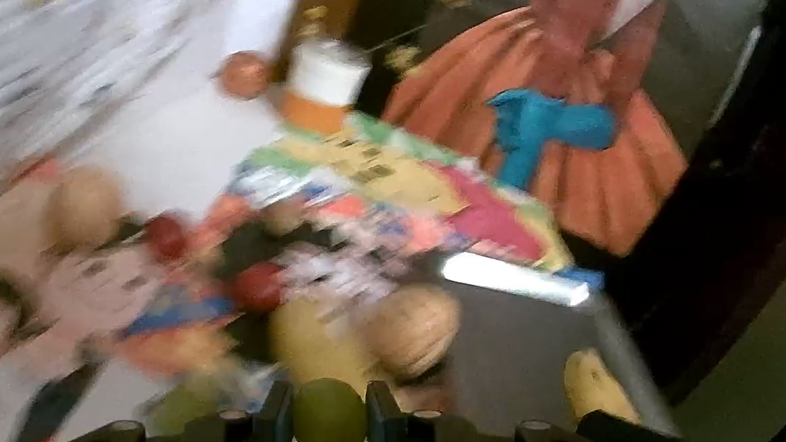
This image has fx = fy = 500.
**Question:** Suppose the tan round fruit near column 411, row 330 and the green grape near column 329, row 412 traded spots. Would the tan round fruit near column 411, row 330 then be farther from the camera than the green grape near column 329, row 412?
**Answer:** No

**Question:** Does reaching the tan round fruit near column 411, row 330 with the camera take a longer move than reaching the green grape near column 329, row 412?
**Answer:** Yes

